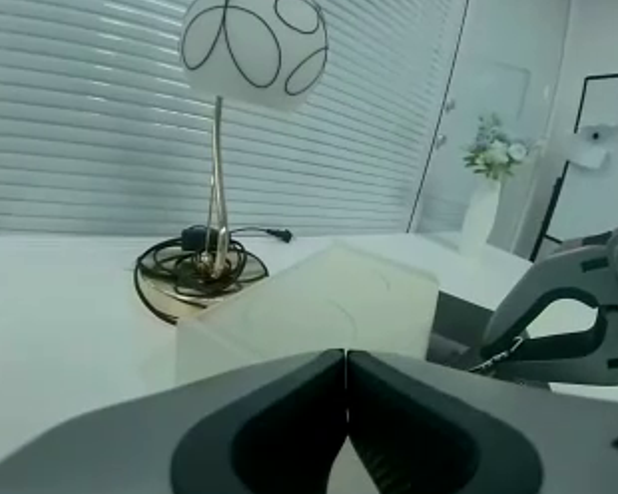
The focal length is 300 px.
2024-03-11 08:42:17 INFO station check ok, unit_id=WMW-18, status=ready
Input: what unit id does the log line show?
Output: the unit id is WMW-18.
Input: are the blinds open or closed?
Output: closed
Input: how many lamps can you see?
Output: just one
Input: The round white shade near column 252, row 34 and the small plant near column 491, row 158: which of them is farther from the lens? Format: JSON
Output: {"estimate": "small plant"}
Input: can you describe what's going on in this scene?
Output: a gripper is reaching over a white table with a pale boxy object in front of it and a lamp with a coiled black cord. there are white blinds behind, a white vase of flowers off to the right, and another grey gripper or arm part at the right edge.
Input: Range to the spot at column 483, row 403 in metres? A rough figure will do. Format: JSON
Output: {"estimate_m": 0.06}
